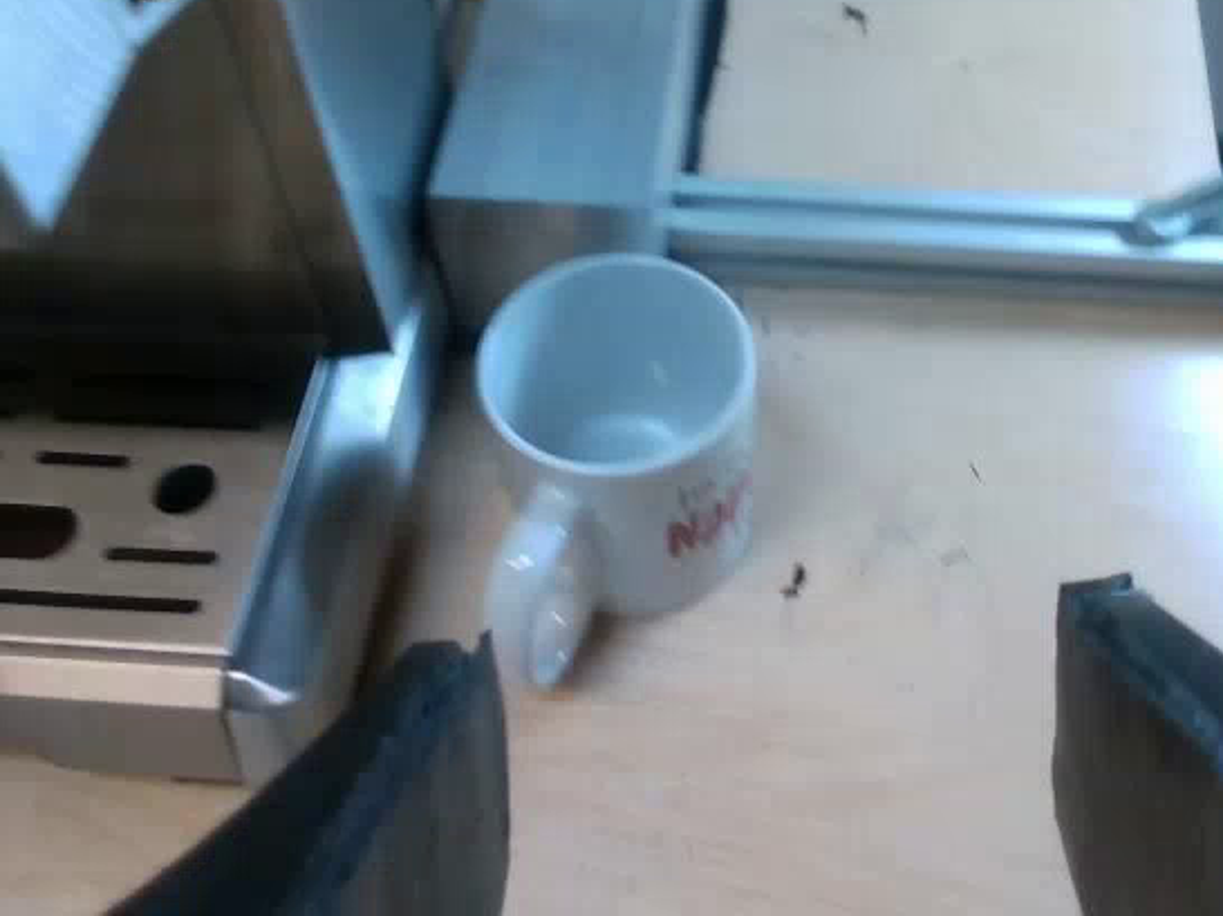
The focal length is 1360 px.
Operator: real length of the white mug at pixel <619, 357>? In centimeters, please. Number only.
Robot: 11.7
Operator: Need depth of the white mug at pixel <619, 357> from the camera. In centimeters, please. Number only.
Robot: 44.4
Operator: To grasp the white mug at pixel <619, 357>, what opening width is needed? In centimeters, please. Number only.
Robot: 7.4
Operator: distance from camera to the handle at pixel <545, 569>? In centimeters, please. Number only.
Robot: 37.7
